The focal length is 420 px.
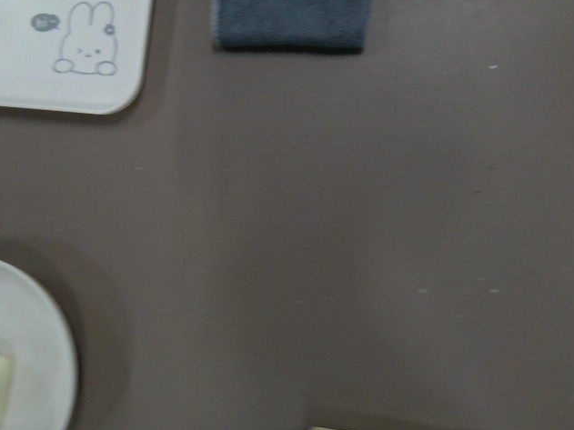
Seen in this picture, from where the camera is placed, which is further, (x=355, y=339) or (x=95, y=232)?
(x=95, y=232)

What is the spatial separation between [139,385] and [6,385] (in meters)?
0.121

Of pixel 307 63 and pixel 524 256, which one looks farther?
pixel 307 63

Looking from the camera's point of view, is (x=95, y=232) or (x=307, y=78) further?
(x=95, y=232)

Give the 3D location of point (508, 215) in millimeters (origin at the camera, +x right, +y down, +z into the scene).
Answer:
(162, 0, 306)

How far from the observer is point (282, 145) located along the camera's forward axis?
1.093 ft

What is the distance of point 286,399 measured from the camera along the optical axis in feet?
1.085

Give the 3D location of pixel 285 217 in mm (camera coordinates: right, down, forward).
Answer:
(-1, 2, 332)

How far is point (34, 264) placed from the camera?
0.367 meters

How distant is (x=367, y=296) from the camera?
12.67 inches

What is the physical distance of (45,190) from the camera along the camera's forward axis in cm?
36.7

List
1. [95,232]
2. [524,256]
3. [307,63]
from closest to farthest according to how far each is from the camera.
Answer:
[524,256] < [307,63] < [95,232]

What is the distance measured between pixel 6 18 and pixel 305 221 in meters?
0.322

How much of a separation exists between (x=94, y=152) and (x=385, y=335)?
28.3 centimetres

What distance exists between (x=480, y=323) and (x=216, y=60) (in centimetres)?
28.9

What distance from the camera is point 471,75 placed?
0.311m

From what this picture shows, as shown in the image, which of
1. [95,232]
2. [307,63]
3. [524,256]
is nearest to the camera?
[524,256]

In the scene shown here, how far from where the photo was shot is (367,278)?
12.67 inches

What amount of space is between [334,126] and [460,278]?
149mm

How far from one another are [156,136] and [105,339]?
0.576 feet

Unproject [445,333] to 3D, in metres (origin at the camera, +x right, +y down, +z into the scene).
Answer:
(0.118, 0.088, 0.312)

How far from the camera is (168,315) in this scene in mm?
347

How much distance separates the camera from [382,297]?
320 mm
